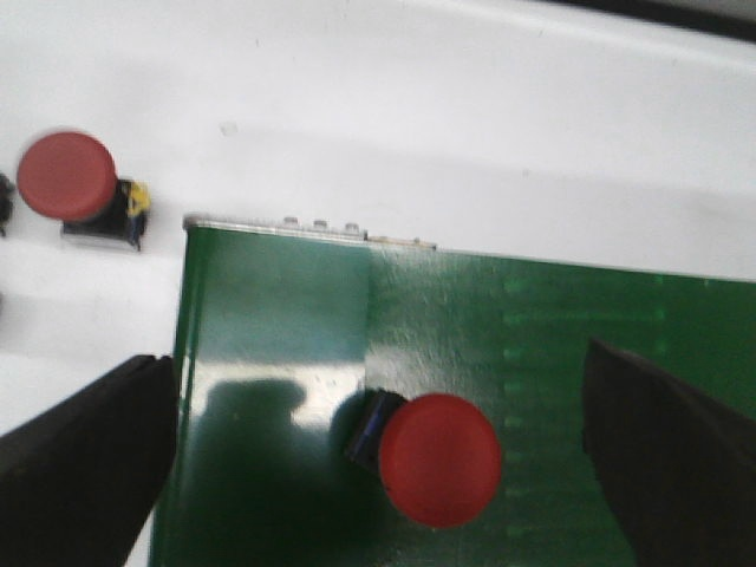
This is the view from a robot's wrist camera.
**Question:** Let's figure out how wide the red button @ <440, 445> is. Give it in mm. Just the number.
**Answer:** 38

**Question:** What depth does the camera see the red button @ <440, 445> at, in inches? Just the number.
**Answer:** 6.9

